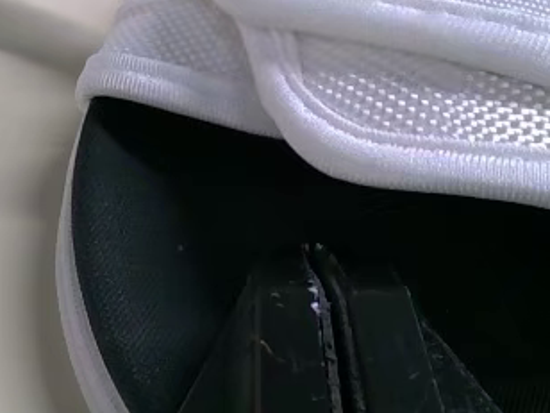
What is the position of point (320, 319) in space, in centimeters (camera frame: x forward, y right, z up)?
(7.1, 0.5, -1.1)

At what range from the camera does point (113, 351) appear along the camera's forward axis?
0.304ft

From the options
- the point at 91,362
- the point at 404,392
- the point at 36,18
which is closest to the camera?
the point at 404,392

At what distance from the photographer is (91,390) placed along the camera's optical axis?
9.3cm

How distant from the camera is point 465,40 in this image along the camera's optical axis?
0.275 feet

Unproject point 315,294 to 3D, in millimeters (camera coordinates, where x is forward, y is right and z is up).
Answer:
(73, 4, -9)

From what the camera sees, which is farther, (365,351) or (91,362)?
(91,362)

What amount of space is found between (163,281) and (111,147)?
0.03 m

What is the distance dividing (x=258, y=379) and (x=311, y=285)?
0.01 metres

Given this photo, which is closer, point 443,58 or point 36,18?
point 443,58

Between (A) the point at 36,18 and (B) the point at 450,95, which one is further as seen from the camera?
(A) the point at 36,18

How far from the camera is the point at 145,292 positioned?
3.81 inches

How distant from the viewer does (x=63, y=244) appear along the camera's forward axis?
103 mm

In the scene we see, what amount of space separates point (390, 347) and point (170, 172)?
5.1 centimetres

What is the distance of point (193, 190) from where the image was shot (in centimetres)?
10.5

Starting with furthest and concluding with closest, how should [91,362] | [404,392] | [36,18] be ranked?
[36,18] → [91,362] → [404,392]

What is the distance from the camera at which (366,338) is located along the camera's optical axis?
0.07 metres

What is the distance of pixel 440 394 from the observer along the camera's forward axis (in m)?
0.06

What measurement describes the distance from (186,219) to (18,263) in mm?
28

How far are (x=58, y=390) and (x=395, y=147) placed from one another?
0.185 ft

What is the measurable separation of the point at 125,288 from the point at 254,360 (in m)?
0.04

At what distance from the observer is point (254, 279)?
0.08 m

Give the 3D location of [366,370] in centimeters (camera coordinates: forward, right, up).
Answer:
(6.5, 0.9, -1.5)
